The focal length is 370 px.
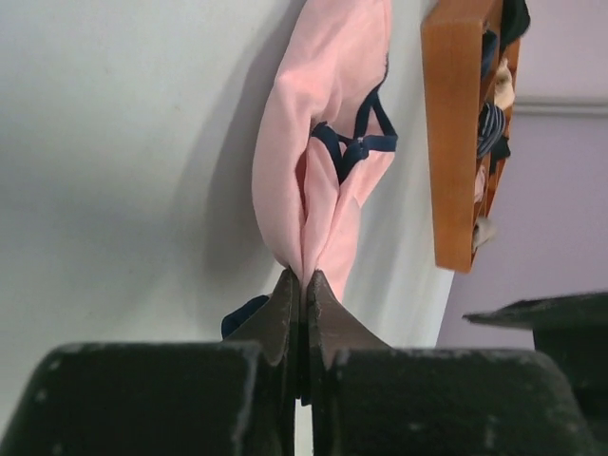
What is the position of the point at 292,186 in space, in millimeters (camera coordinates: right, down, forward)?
(-6, -18, 150)

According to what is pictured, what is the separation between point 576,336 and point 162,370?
0.989 feet

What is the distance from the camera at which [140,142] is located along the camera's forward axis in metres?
0.124

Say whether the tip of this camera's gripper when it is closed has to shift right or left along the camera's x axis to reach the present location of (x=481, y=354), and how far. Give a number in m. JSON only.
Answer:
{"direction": "right", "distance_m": 0.018}

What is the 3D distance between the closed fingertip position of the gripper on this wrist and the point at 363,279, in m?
0.181

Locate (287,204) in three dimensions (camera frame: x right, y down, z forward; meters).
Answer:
(-0.008, -0.010, 0.146)

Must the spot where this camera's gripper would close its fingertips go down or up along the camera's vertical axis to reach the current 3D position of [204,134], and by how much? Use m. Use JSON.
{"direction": "up", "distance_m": 0.056}

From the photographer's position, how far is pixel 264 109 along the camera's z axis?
0.160 m

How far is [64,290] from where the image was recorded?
11.2 centimetres

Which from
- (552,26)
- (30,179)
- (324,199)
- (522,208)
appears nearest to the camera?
(30,179)

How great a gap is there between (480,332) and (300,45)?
71.1 cm

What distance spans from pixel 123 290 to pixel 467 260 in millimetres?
469

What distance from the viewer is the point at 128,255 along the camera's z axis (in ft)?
0.420

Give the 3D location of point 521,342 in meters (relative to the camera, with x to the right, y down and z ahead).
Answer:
(0.400, 0.208, 0.688)

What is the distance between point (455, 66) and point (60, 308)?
0.340 metres

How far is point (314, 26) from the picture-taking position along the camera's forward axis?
171mm

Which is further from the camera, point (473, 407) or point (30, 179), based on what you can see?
point (30, 179)

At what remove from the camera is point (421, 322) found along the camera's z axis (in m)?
0.554

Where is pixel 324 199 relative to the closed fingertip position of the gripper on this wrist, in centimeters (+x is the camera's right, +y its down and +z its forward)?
(0.9, -3.0, 0.3)

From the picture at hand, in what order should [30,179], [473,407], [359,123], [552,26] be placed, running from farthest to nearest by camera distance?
[552,26]
[359,123]
[30,179]
[473,407]

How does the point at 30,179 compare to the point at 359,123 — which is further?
the point at 359,123

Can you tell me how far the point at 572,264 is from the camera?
0.684m

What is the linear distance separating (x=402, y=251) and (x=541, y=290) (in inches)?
18.02

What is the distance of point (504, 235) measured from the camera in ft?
2.455

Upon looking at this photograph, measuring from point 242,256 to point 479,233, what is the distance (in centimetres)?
39.5

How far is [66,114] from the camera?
104mm
